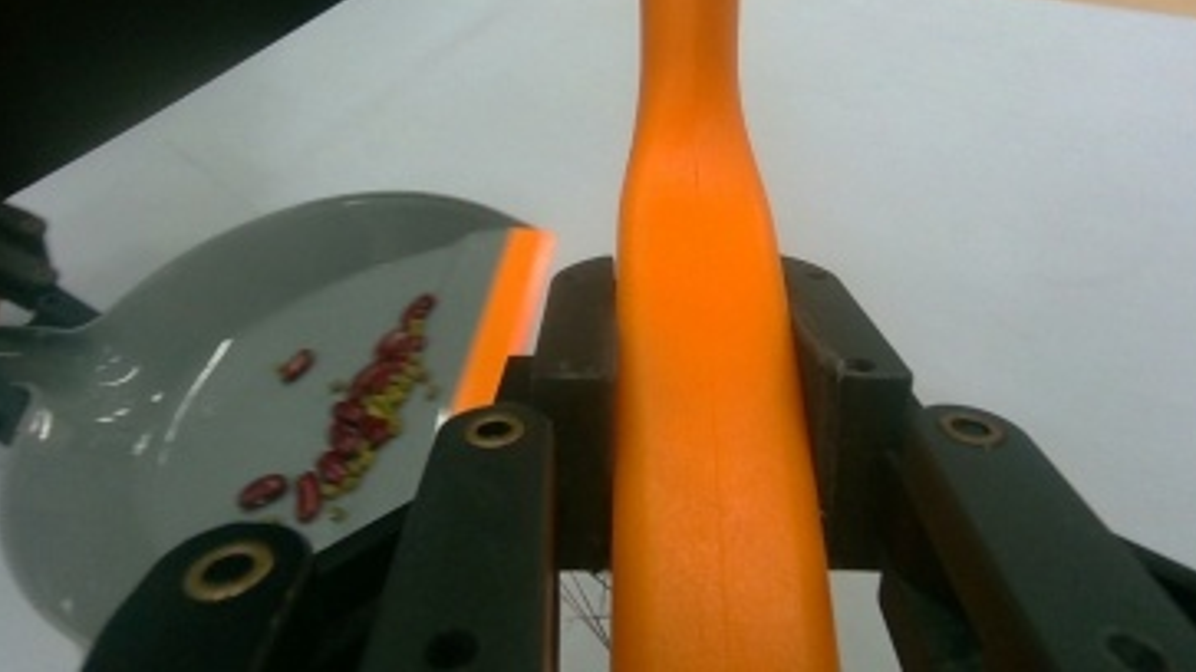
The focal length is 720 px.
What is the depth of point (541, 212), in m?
0.301
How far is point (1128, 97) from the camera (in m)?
0.263
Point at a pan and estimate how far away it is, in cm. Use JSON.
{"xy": [166, 416], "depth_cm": 26.9}
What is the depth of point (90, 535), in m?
0.230
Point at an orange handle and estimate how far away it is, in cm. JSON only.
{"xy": [719, 584], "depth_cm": 7.0}
